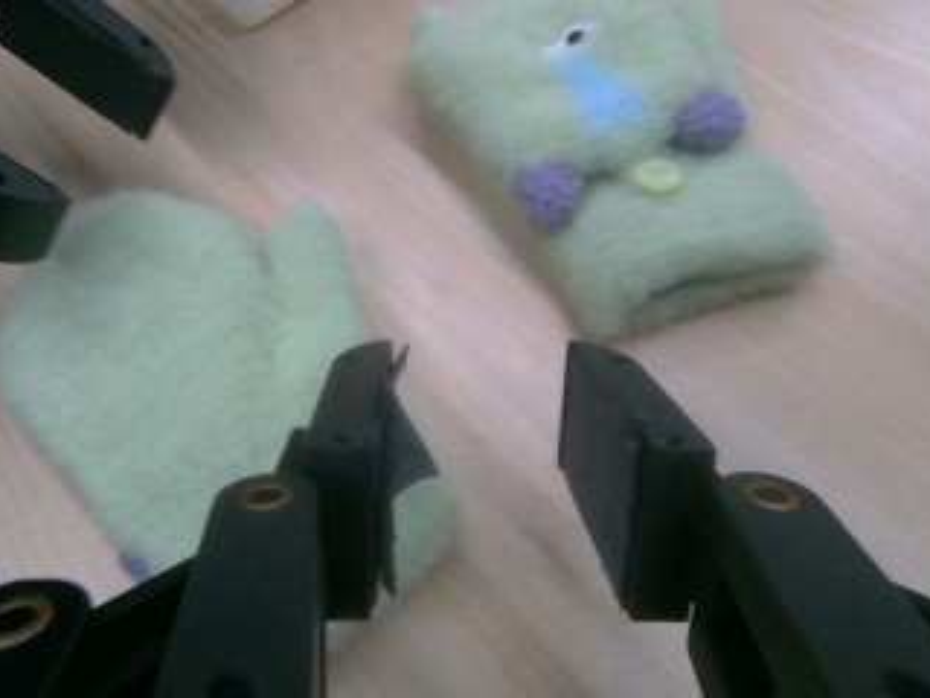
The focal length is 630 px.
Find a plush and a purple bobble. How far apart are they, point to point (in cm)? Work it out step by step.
Plush: at (582, 94), depth: about 15.1 cm
Purple bobble: at (713, 117), depth: about 14.7 cm
Gap in the image plane: about 3.0 cm
Depth gap = 15.1 - 14.7 = 0.4 cm
Distance = sqrt(gap in the image plane^2 + depth gap^2) = sqrt(3.0^2 + 0.4^2) = 3.0 cm
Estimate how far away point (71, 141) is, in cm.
20.2
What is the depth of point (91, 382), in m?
0.13
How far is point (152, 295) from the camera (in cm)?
14.1
